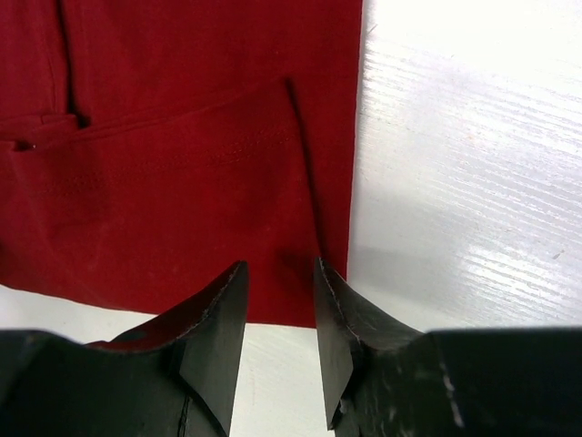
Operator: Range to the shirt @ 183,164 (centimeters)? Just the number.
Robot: 17.5
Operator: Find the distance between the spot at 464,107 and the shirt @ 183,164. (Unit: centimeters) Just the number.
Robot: 12.6
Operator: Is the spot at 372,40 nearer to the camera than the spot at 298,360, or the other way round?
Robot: spot at 372,40
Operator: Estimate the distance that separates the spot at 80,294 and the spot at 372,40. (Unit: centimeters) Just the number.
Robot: 21.9
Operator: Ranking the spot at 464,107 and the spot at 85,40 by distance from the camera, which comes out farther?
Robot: spot at 85,40
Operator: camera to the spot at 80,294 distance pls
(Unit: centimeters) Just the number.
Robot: 22.4
